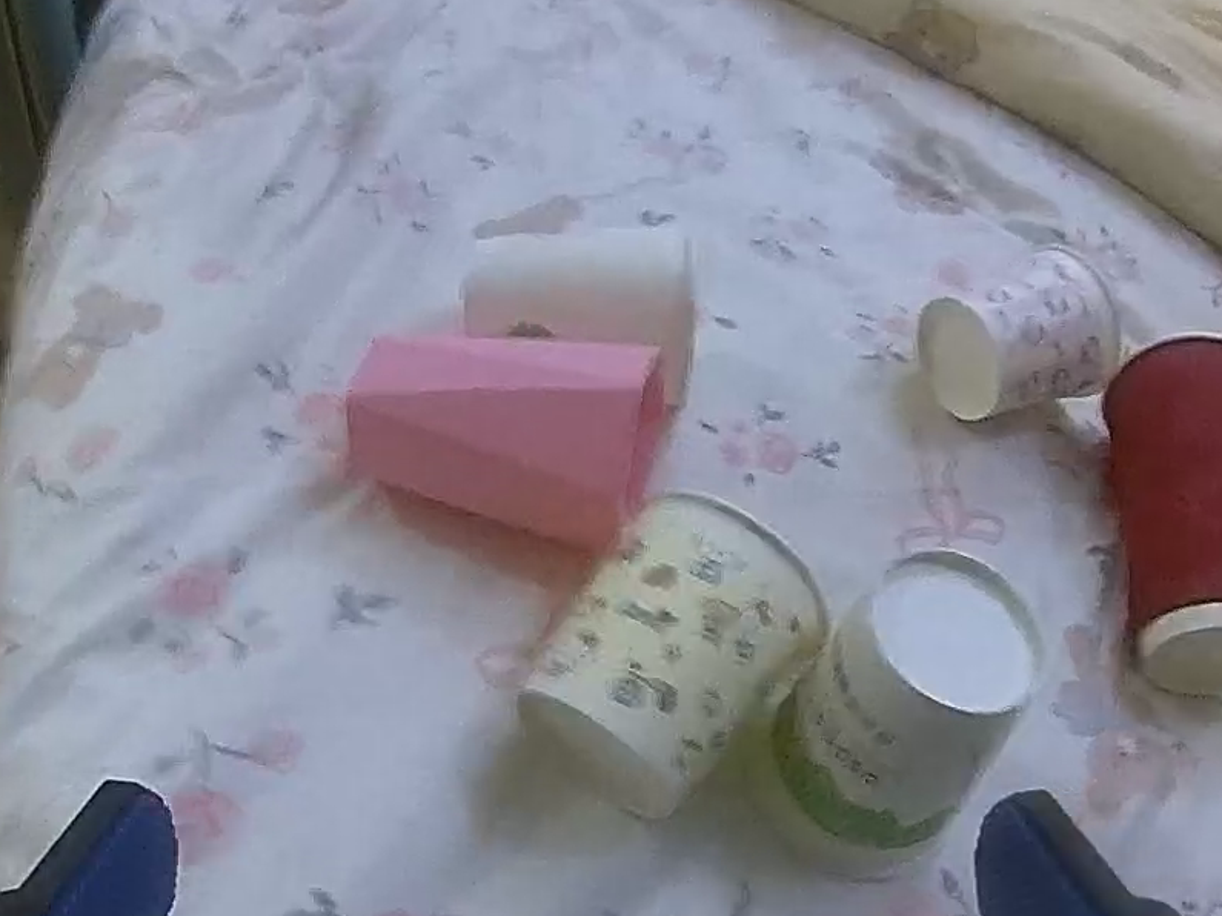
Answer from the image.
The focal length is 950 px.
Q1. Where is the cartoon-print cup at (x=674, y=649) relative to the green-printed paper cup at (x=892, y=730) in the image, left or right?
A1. left

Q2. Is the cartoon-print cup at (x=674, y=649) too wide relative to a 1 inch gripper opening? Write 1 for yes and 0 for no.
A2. 1

